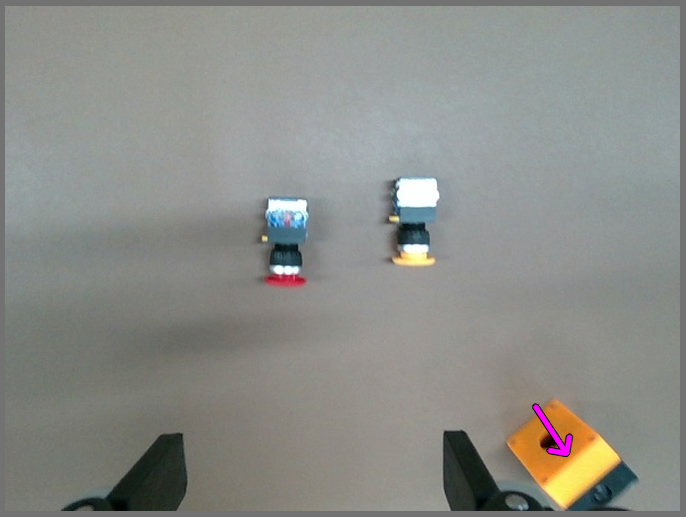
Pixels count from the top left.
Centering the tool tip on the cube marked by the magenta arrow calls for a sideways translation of 0.222 m to the right.
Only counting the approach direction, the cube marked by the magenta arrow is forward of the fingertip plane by 0.229 m.
